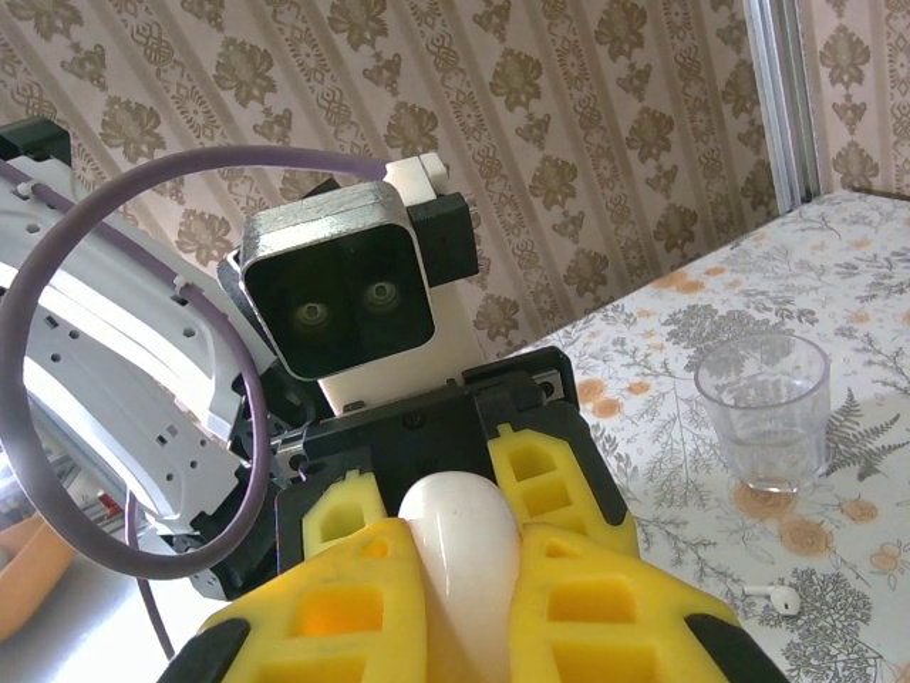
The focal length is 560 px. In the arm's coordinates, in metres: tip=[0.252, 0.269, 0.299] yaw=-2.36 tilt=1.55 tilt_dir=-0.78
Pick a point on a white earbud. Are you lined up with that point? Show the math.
White earbud: pixel (785, 598)
Going straight down, the gripper lands at: (466, 552)
Error right in the picture ≈ 0.098 m
Error up in the picture ≈ 0.157 m, after correcting for the viewing angle (in raw pixels, the point is below the landing spot)
Picture right, in the arm's axes = (cos(yaw), sin(yaw)) = (cos(-2.36), sin(-2.36)) = (-0.710, -0.704)
Picture up, in the arm's axes = (-sin(yaw), cos(yaw)) = (0.704, -0.710)
Move = error right × picture right + error up × picture up = 0.098 × (-0.710, -0.704) + 0.157 × (0.704, -0.710) = (0.041, -0.180) m
New position = tip + move = (0.252, 0.269) + (0.041, -0.180) = (0.293, 0.089) m
Length of the move = √(0.041² + (-0.180)²) = 0.185 m
Lined up (within 0.02 m)? 0.185 ≥ 0.02, so no
